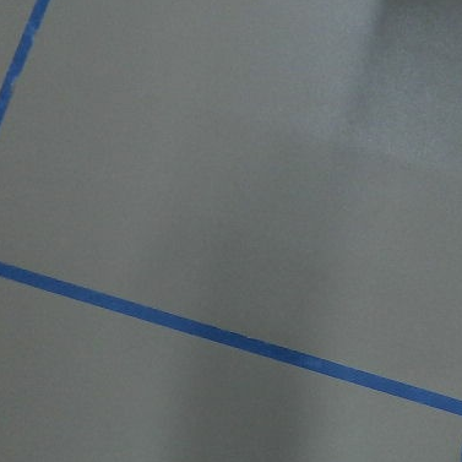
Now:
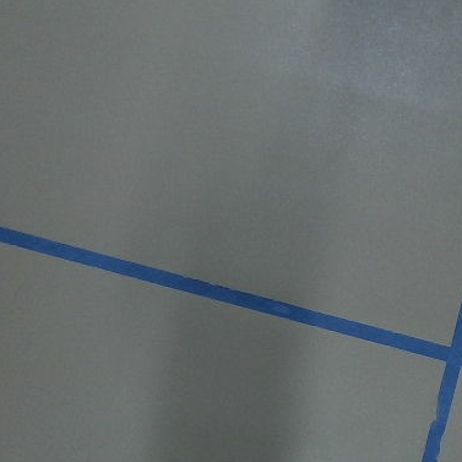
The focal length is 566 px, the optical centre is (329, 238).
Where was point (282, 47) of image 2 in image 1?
[319, 114]
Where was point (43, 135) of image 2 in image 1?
[93, 191]
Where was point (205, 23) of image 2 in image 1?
[248, 90]
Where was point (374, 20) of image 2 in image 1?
[406, 91]
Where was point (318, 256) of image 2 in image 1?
[349, 313]
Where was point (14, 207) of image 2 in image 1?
[63, 259]
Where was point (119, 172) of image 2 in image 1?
[163, 228]
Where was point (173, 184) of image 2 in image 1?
[214, 241]
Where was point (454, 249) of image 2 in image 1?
out of view
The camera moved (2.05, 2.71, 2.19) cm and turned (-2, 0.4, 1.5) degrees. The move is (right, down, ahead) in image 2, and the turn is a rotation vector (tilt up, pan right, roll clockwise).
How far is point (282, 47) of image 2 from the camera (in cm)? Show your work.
Same point in image 1: (319, 114)
Lens distortion: small
Corrected for the turn = (319, 114) rotated by (2, -0.4, -1.5) degrees = (311, 93)
Disparity in y = 93 - 47 = 46 px
Pixels from centre = 93 - 238 = -145 px
Depth = (focal length · move down - pixels from centre · move ahead) / disparity = (566 · 2.71 - (-145) · 2.19) / 46 = (1533.86 - (-317.55)) / 46 = 1851.41 / 46 = 40.2 cm
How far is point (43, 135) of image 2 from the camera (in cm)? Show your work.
Same point in image 1: (93, 191)
Lens distortion: small
Corrected for the turn = (93, 191) rotated by (2, -0.4, -1.5) degrees = (86, 177)
Disparity in x = 86 - 43 = 43 px
Pixels from centre = 86 - 329 = -243 px
Depth = (focal length · move right - pixels from centre · move ahead) / disparity = (566 · 2.05 - (-243) · 2.19) / 43 = (1160.3 - (-532.17)) / 43 = 1692.47 / 43 = 39.4 cm
